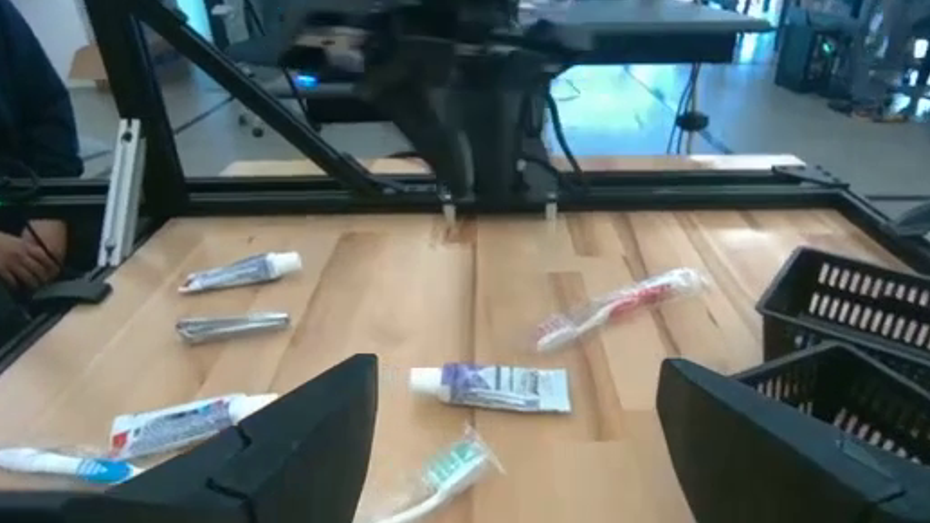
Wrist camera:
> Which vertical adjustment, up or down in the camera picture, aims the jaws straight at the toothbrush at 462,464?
down
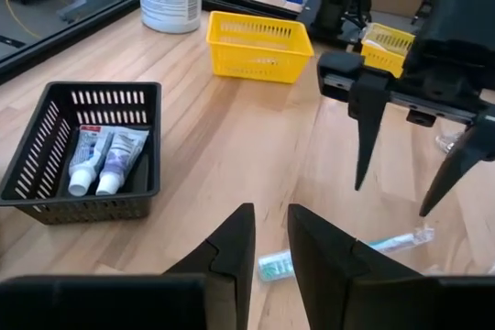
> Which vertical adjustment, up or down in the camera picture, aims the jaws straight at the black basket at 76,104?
up
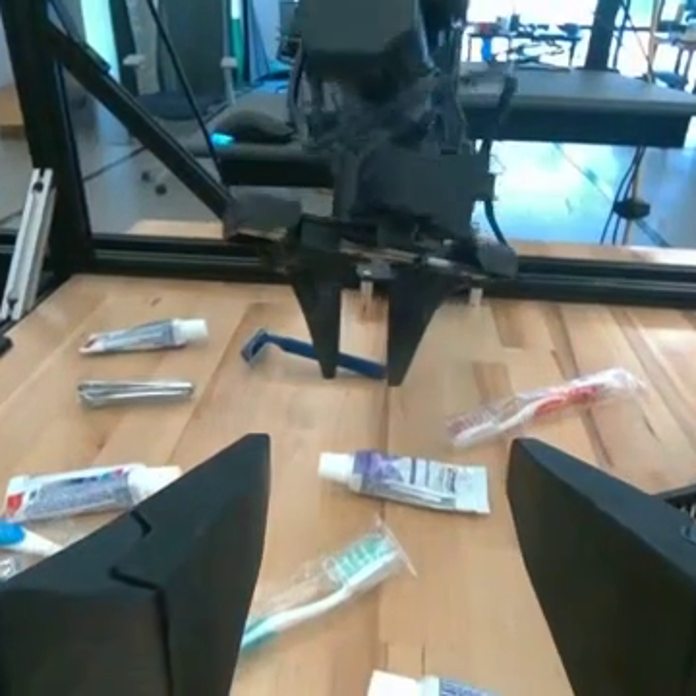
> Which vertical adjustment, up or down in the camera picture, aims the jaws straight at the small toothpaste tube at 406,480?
down
